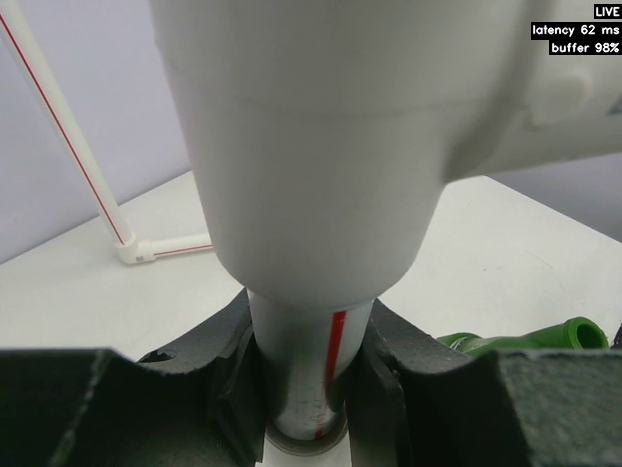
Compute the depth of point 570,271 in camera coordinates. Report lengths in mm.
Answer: 579 millimeters
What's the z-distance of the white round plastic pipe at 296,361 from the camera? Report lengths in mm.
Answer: 89 millimeters
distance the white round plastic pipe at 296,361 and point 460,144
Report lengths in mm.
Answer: 60 millimeters
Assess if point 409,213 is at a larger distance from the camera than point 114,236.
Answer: no
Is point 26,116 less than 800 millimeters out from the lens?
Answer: yes
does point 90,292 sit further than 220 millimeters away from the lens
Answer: yes
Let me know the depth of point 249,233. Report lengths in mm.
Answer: 63 millimeters
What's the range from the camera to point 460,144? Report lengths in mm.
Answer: 55 millimeters
